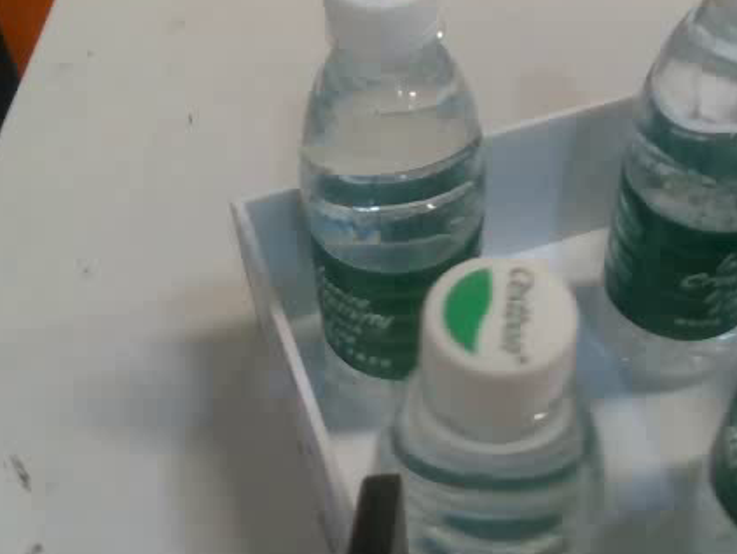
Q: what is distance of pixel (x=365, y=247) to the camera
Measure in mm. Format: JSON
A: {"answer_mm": 329}
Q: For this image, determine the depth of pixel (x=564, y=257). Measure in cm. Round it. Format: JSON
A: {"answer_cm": 46}
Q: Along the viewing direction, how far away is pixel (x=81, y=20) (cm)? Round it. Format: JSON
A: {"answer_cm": 58}
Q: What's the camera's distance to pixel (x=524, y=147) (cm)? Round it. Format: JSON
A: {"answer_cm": 41}
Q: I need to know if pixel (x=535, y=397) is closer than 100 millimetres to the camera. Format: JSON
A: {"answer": false}
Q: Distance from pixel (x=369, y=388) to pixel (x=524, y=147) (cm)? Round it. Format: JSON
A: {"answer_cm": 11}
